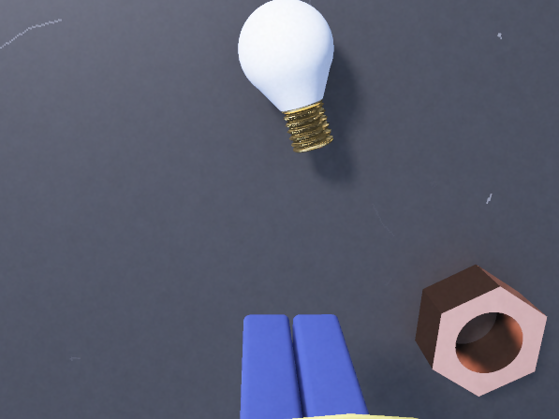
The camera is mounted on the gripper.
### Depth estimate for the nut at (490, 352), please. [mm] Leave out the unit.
206

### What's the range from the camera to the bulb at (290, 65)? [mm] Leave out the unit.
152

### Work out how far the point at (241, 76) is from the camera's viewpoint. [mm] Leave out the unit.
179

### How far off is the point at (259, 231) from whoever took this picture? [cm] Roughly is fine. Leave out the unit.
20

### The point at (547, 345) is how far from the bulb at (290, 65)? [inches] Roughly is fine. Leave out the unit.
6

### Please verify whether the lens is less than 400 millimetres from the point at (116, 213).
yes

